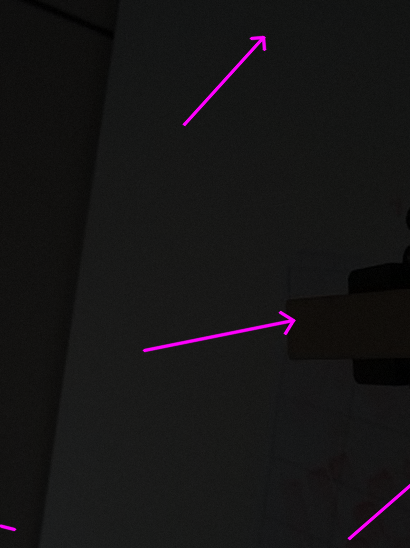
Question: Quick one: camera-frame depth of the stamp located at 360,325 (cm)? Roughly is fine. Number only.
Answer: 15

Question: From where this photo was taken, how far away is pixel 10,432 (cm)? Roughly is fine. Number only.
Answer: 39

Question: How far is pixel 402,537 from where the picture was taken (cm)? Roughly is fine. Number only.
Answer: 25

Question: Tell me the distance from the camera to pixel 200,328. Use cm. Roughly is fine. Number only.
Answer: 31

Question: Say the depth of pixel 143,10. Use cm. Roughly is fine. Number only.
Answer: 34

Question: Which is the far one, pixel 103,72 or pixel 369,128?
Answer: pixel 103,72

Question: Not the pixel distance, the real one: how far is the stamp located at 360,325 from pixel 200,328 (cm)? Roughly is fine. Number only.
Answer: 17

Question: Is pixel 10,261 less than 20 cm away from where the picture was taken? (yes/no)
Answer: No

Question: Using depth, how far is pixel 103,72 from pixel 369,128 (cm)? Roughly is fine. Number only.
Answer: 18

